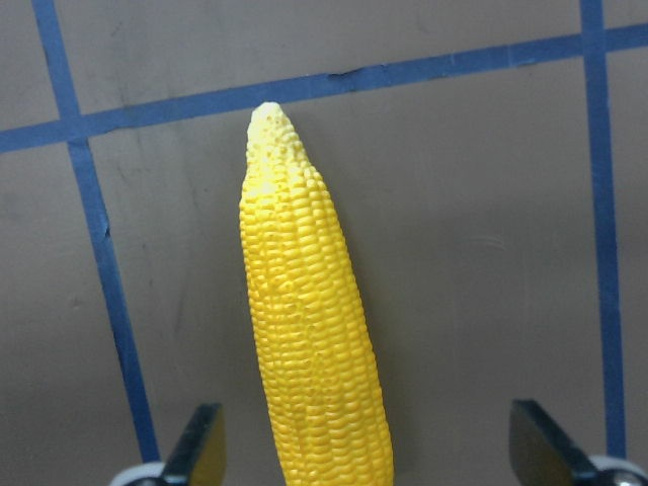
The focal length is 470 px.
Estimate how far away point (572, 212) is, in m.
0.22
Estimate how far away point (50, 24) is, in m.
0.21
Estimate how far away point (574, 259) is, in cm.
22.1
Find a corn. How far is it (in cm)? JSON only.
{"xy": [311, 338], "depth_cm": 18.6}
